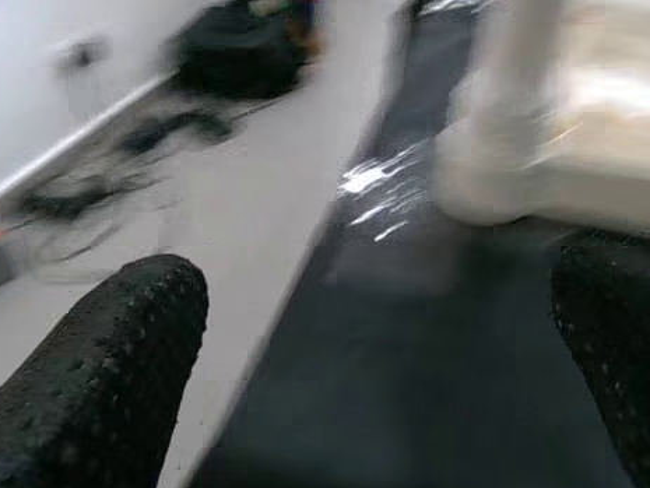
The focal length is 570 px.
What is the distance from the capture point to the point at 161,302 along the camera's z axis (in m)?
0.081

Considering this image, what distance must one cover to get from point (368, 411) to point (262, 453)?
0.134 ft

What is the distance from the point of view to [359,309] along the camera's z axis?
259 mm

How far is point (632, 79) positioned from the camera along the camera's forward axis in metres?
0.444

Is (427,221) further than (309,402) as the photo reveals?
Yes

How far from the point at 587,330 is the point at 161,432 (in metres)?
0.065

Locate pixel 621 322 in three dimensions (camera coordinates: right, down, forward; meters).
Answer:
(0.042, 0.011, 0.079)

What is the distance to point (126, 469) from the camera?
0.230ft

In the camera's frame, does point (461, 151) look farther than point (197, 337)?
Yes

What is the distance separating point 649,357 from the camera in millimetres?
73

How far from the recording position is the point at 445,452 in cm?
19.6

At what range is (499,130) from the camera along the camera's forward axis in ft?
0.968

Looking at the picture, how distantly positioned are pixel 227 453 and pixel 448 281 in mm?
127

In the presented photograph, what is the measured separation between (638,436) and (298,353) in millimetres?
174

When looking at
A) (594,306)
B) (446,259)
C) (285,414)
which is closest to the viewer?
(594,306)

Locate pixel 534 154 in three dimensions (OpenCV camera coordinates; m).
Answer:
(0.112, -0.048, 0.298)

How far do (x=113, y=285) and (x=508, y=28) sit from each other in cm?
24.5

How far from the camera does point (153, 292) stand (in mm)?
80

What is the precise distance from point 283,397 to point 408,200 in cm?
15.0

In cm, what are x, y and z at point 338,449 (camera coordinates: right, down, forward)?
(0.5, 7.2, 20.1)

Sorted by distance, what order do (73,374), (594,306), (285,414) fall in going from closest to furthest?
(73,374) < (594,306) < (285,414)

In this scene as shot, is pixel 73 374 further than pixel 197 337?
No

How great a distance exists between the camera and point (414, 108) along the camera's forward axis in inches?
17.03
